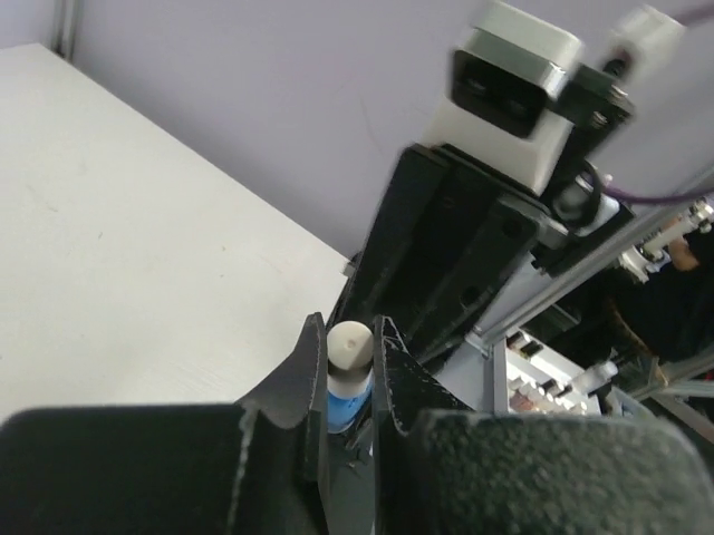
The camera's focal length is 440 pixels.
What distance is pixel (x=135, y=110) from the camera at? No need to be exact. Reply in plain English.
About 33 inches.
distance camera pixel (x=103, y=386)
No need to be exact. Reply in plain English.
Maybe 19 inches.
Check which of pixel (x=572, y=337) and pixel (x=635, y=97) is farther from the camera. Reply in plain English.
Pixel (x=572, y=337) is further away.
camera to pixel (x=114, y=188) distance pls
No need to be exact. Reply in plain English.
The depth is 26 inches.
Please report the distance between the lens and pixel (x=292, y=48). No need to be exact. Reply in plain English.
I'd estimate 28 inches.
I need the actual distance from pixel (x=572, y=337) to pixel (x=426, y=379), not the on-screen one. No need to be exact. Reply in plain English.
Roughly 87 inches in a straight line.
